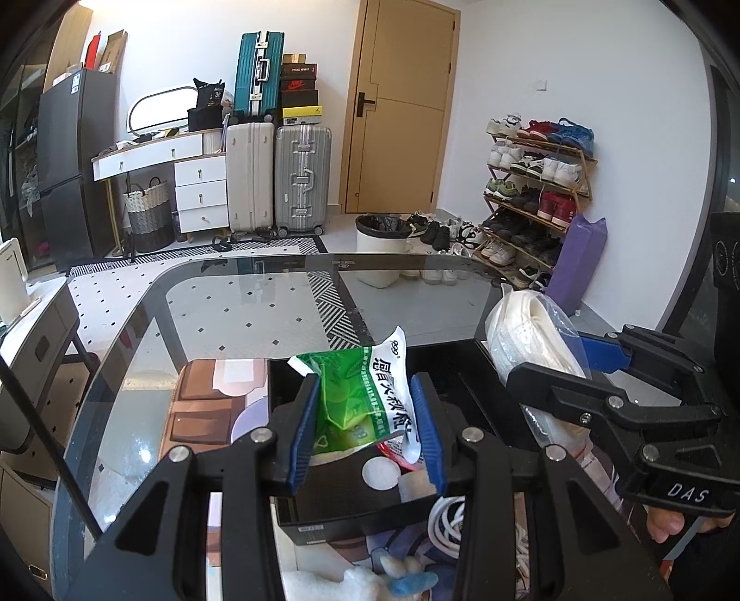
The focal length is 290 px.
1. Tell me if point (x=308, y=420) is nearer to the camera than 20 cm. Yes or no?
yes
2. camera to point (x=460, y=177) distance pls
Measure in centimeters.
Point (x=460, y=177) sits about 216.9 cm away.
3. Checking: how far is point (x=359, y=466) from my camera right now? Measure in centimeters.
Somewhere near 19.7 cm.
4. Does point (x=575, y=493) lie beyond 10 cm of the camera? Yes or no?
no
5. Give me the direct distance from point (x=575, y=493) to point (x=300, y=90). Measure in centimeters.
It's about 200.8 cm.
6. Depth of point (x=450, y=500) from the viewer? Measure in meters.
It's 0.115 m away.
